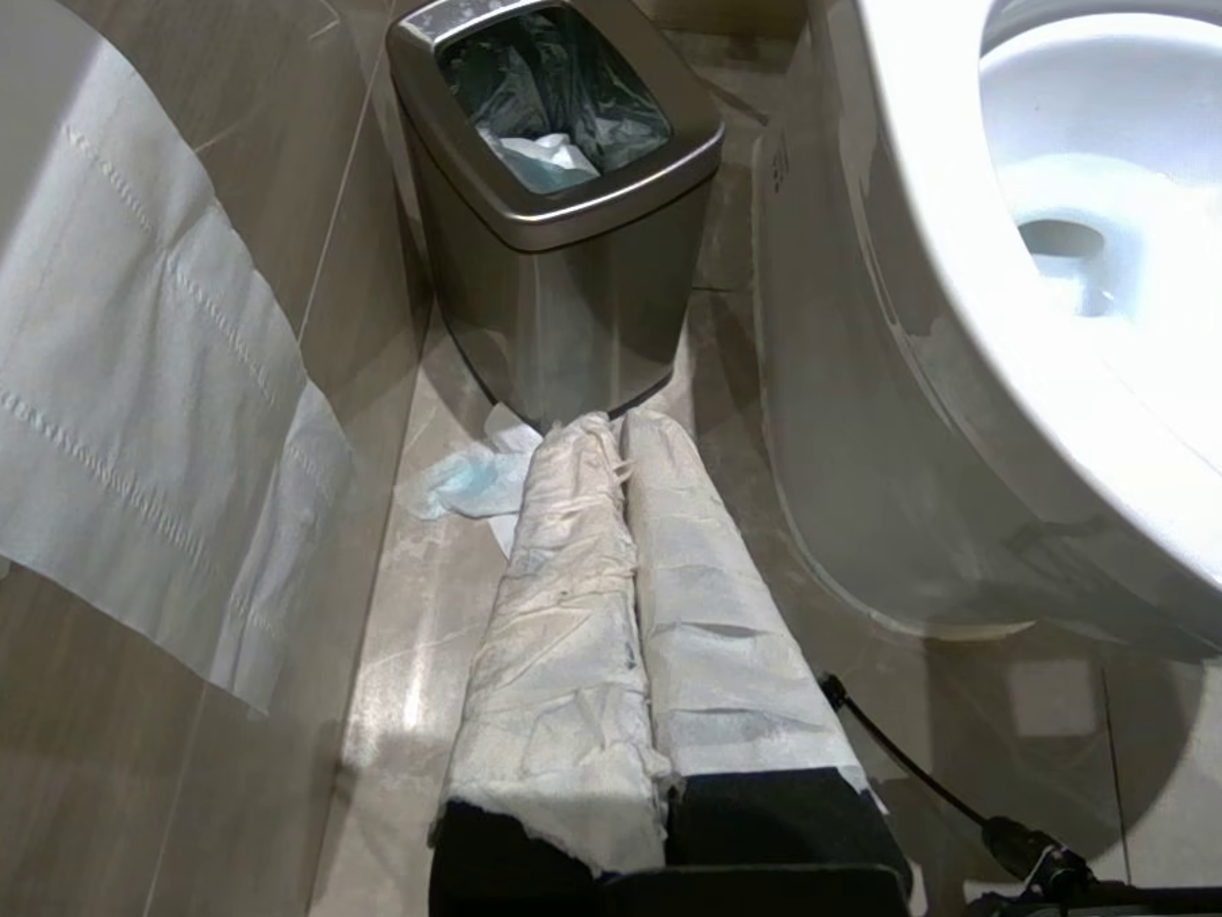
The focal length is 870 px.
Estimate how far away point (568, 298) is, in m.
0.627
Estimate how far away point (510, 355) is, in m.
0.715
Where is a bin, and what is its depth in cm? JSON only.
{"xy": [563, 246], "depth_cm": 56.8}
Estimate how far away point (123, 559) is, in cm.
19.3
